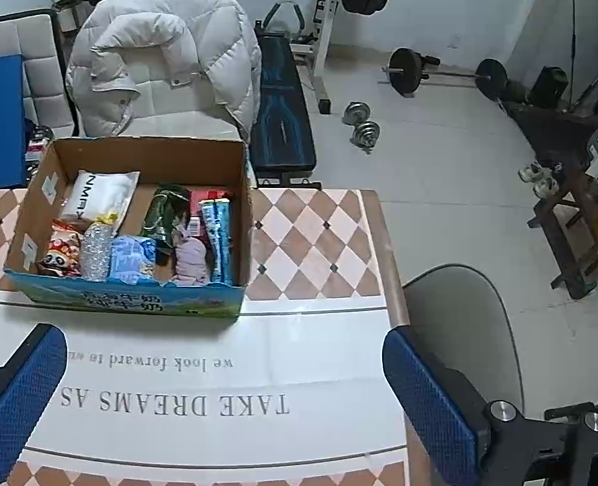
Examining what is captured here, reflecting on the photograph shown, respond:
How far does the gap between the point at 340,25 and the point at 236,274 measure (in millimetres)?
2140

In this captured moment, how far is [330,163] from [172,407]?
4.923 ft

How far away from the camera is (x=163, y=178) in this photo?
62.9cm

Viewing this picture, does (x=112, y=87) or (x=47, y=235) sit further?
(x=112, y=87)

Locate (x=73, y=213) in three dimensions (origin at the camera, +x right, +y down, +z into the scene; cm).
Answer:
(-35.1, -4.4, 52.1)

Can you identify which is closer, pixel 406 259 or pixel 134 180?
pixel 134 180

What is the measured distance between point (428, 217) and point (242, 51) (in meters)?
1.136

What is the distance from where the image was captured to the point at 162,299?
47.4 centimetres

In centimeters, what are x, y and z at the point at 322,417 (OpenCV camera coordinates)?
(4.2, 24.5, 50.0)

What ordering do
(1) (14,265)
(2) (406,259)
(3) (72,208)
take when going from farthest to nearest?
(2) (406,259) → (3) (72,208) → (1) (14,265)

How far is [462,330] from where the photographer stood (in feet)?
1.876

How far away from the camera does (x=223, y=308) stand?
516 mm

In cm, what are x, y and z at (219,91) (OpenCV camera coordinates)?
(-23.6, -47.4, 111.0)

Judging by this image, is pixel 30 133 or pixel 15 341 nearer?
pixel 15 341

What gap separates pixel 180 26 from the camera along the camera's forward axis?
94.7 centimetres

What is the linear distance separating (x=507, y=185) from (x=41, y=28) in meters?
2.357

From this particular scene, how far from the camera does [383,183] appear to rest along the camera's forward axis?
5.891ft

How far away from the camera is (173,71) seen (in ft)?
3.489

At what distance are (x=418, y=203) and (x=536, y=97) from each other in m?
1.937

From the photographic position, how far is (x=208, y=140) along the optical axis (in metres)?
0.575

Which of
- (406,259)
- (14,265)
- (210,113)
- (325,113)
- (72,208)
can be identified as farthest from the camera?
(325,113)

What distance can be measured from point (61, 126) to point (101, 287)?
0.948 m

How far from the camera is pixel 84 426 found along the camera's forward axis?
41.6 centimetres
